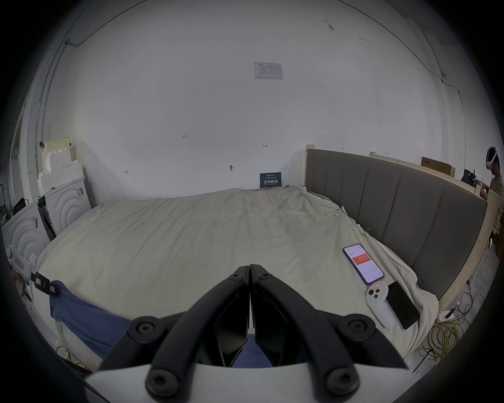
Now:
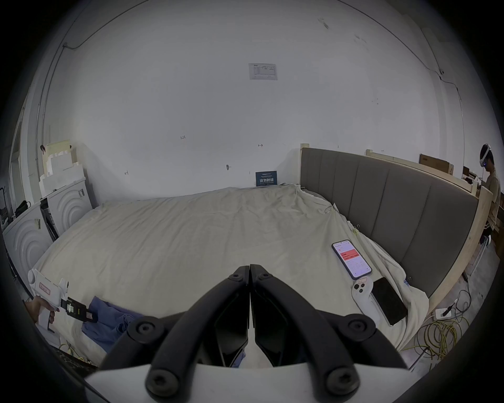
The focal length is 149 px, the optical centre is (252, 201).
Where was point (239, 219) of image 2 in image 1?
[245, 222]
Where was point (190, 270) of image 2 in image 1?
[195, 277]
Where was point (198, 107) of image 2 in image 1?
[201, 106]
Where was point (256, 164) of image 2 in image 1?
[260, 164]
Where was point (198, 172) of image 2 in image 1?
[200, 173]
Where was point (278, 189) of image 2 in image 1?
[283, 191]
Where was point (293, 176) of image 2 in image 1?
[298, 177]
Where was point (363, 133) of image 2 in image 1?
[367, 135]
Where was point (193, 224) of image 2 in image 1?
[196, 226]
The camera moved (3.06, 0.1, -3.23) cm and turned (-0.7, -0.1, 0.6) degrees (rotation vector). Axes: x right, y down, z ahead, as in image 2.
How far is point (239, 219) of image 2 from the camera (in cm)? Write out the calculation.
Match in image 1: (245, 222)
Lens distortion: small
Without the rotation = (245, 222) rotated by (0.7, 0.1, -0.6) degrees = (245, 220)
Parallax in x = 245 - 239 = 6 px, too small to triangulate
Depth ~ 69.7 cm
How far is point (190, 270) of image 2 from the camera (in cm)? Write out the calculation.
Match in image 1: (195, 277)
Lens distortion: too large to triangulate
Depth ~ 41.6 cm
